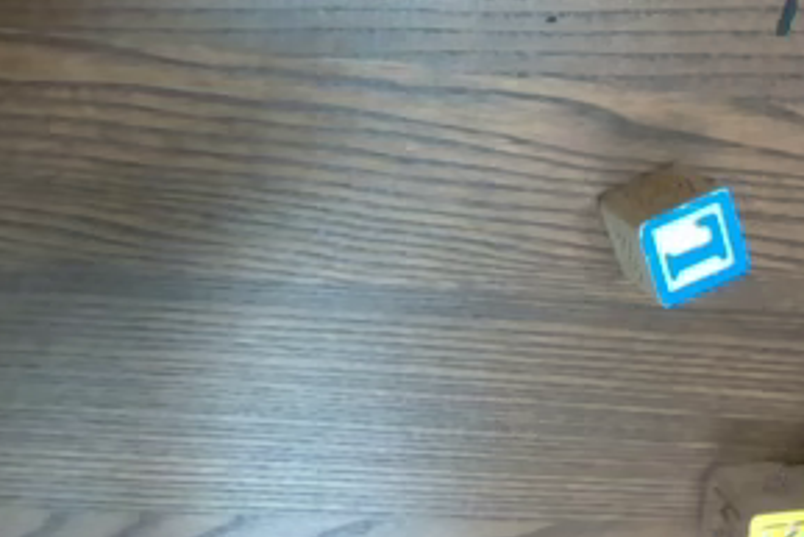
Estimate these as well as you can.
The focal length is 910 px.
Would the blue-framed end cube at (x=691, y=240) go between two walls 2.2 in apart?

Yes.

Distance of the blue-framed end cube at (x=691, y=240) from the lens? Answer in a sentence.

From where the picture was taken, the blue-framed end cube at (x=691, y=240) is about 27.5 cm away.

